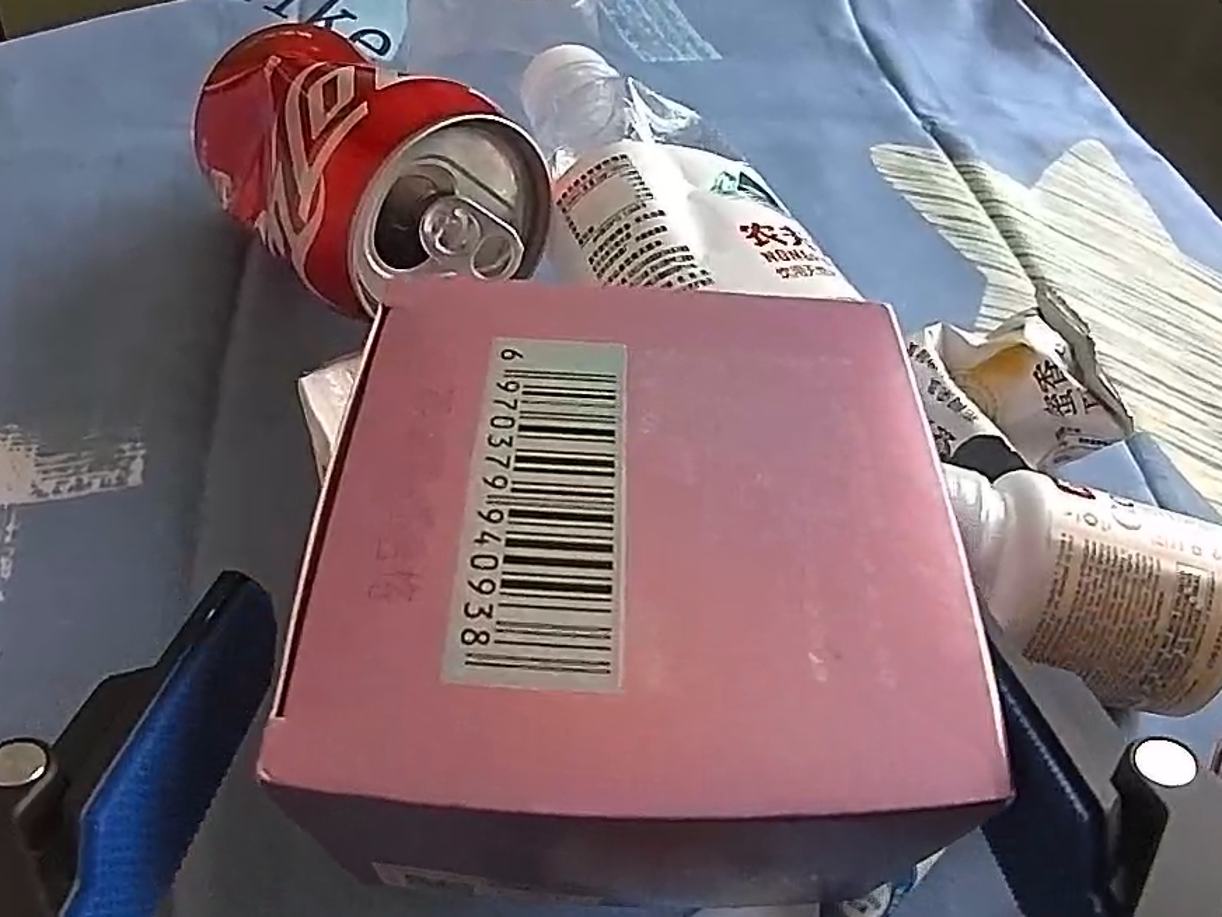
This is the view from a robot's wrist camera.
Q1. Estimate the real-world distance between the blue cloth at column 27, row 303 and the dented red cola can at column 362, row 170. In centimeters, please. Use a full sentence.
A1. Between the blue cloth at column 27, row 303 and the dented red cola can at column 362, row 170, the distance is 14.7 cm.

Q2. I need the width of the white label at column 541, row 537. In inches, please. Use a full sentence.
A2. Width-wise, the white label at column 541, row 537 comes in at 0.7 in.

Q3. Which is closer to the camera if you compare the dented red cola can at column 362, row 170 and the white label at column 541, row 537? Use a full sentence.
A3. Out of the dented red cola can at column 362, row 170 and the white label at column 541, row 537, closest to the camera is the white label.

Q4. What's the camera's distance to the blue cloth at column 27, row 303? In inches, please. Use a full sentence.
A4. The distance from the camera to the blue cloth at column 27, row 303 is 9.3 in.

